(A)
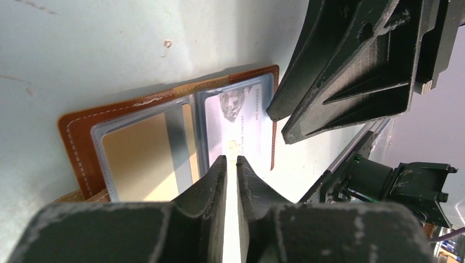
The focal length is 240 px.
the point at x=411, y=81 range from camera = 0.135 meters.
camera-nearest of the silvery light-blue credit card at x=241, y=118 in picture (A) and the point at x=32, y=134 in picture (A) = The point at x=32, y=134 in picture (A).
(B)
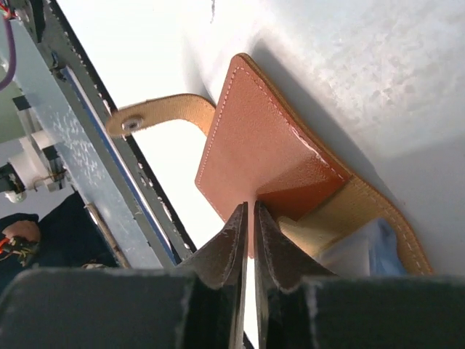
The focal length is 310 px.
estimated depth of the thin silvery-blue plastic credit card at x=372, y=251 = 0.096 meters.
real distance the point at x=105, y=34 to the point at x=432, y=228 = 0.216 meters.
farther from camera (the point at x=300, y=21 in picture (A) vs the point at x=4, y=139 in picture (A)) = The point at x=300, y=21 in picture (A).
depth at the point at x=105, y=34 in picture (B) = 0.210 meters.
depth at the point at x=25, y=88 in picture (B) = 0.637 meters.
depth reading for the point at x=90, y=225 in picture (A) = 0.031 meters.
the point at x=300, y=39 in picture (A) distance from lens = 0.168 meters.
